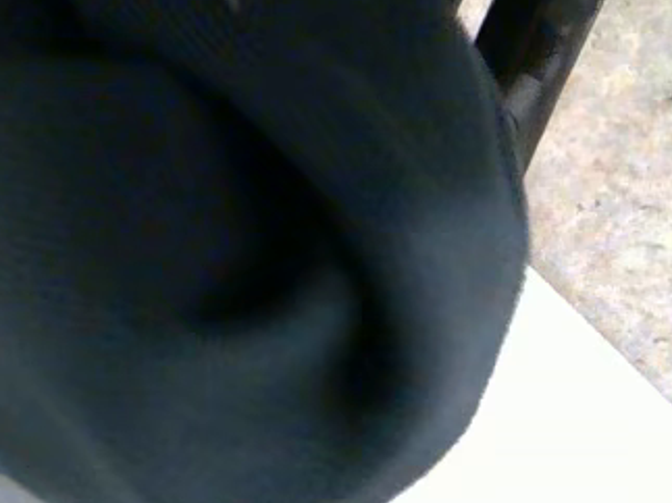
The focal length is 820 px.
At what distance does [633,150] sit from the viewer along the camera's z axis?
23.74 inches

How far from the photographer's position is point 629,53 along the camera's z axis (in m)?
0.60

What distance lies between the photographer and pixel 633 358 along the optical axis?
23.97 inches

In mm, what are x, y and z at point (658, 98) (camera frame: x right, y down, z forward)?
(221, -107, 595)

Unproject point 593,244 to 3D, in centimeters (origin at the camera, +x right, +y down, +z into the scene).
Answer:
(18.1, -0.6, 61.5)

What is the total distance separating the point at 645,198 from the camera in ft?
1.97

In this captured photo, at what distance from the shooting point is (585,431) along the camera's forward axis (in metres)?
0.35

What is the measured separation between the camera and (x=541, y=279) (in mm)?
628

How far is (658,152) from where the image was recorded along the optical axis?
1.958ft

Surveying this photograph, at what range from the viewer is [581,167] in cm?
61.7

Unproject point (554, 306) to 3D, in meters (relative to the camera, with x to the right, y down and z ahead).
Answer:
(0.135, 0.034, 0.543)

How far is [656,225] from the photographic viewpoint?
599 mm
